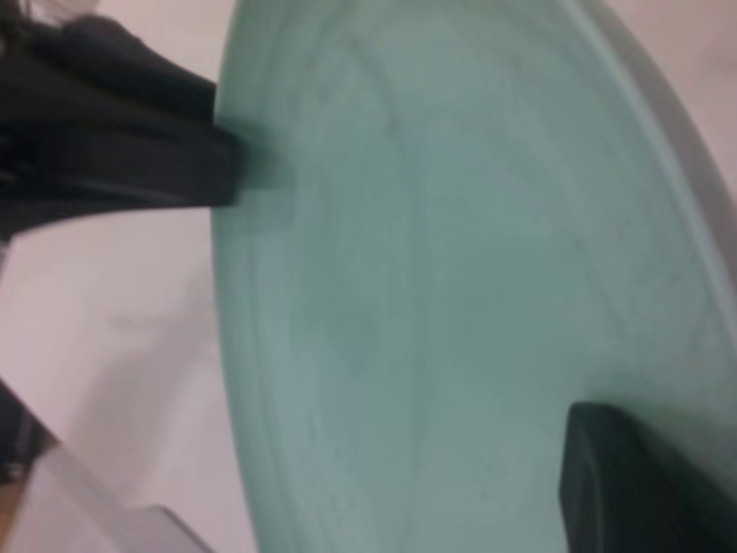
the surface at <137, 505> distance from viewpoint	48.4 centimeters
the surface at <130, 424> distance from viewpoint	51.2 centimeters
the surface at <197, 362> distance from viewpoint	47.4 centimeters
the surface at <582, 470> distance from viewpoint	11.5 centimeters
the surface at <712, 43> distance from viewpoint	28.9 centimeters
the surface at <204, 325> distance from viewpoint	47.9 centimeters
